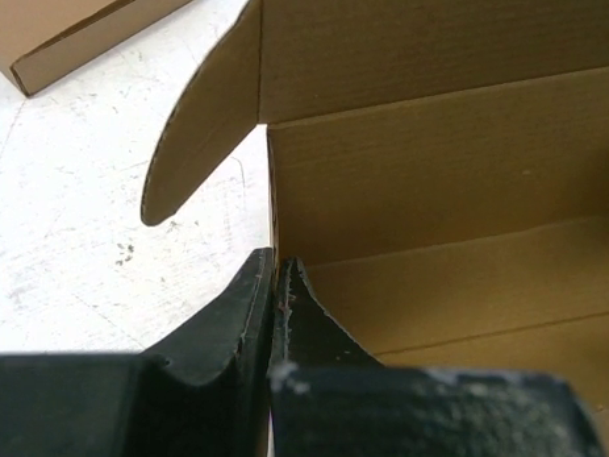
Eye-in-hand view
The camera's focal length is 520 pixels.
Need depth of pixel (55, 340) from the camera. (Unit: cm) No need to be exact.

23 cm

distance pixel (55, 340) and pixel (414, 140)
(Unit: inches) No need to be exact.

7 in

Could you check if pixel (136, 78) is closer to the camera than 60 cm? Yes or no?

Yes

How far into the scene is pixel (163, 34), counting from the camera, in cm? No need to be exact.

32 cm

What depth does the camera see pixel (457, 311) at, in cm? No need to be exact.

22 cm

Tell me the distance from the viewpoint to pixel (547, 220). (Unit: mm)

221 mm

